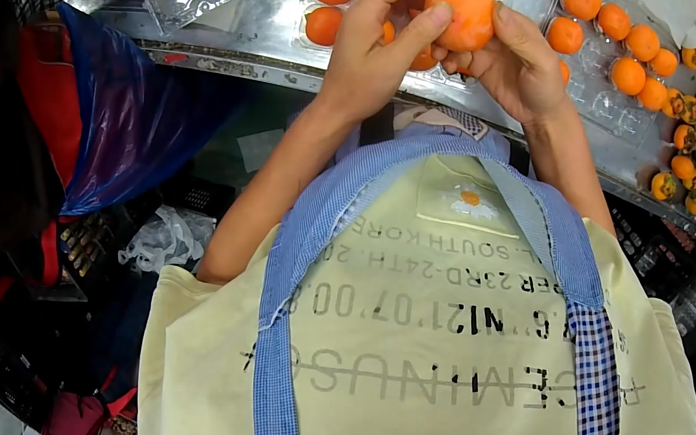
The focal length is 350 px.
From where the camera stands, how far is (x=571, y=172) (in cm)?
25.3

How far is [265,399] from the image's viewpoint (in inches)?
5.42

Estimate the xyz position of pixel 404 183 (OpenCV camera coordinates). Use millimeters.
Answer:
(35, -21, 212)

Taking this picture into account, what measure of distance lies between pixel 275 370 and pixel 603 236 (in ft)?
0.787

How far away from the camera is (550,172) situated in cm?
26.8

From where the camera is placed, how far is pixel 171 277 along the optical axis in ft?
0.851

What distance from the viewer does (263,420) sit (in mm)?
131

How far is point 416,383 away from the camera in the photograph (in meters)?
0.133

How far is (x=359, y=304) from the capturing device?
152 millimetres

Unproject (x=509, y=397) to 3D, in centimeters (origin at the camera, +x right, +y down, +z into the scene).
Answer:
(6.5, 7.6, 12.0)

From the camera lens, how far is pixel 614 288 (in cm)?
17.4

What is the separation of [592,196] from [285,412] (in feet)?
0.975

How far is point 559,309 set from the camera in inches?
5.79

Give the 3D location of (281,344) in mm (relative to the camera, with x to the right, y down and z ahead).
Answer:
(-33, 59, 155)
